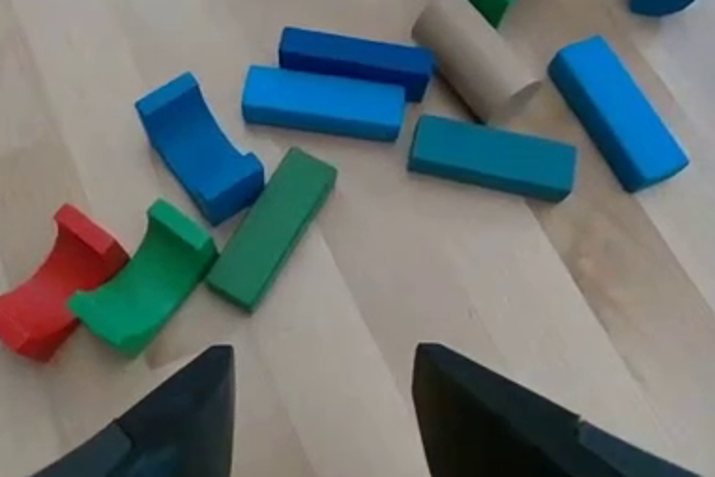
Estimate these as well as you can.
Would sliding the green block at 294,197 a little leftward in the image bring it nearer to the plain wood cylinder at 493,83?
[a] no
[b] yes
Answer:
a
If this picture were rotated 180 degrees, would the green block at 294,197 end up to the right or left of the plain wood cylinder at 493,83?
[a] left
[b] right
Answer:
b
